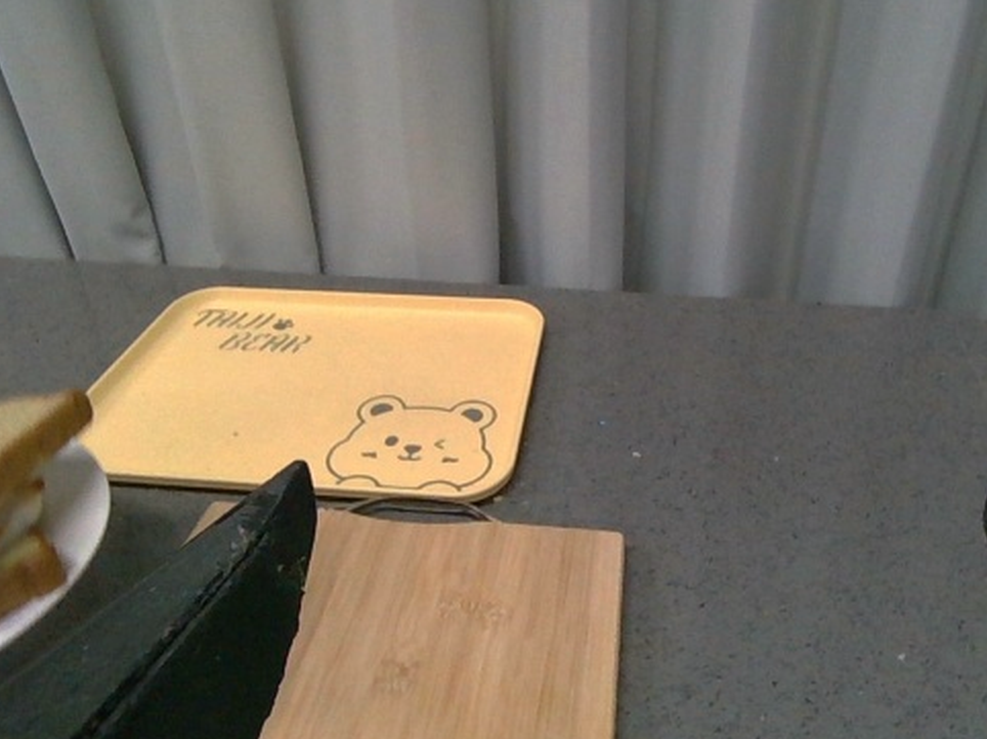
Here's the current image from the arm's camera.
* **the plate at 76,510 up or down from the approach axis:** down
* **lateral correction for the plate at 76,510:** left
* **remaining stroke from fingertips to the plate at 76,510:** 9 inches
